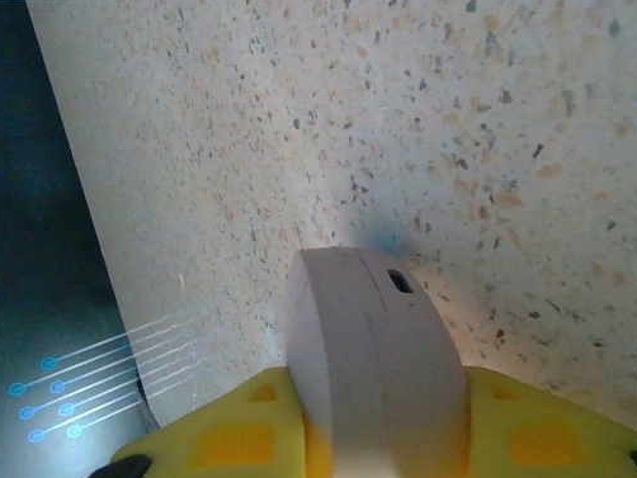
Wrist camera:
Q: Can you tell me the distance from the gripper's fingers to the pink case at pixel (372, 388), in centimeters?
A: 1.9 centimeters
